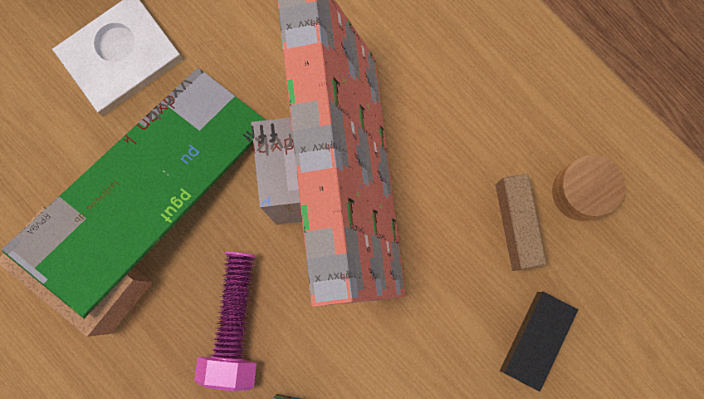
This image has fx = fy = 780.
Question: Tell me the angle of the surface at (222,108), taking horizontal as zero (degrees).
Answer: 20°

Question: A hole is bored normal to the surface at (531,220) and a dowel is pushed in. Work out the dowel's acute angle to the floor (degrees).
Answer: 89°

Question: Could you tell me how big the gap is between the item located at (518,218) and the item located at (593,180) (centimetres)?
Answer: 2 cm

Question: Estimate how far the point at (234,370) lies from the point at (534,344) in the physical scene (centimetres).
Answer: 18 cm

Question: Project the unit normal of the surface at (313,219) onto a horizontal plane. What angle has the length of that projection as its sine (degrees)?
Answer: 13°

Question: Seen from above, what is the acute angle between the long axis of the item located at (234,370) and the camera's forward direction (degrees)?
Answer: 7°

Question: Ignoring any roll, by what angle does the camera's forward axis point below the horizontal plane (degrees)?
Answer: 82°

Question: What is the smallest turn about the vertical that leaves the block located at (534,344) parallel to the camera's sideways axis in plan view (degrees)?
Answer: 63°

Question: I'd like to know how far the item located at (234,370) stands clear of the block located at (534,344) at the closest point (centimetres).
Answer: 15 cm

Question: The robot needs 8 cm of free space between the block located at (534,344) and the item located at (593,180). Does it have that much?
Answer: no

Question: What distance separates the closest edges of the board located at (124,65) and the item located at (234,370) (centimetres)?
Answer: 12 cm

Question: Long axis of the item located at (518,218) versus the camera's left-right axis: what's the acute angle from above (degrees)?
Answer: 80°

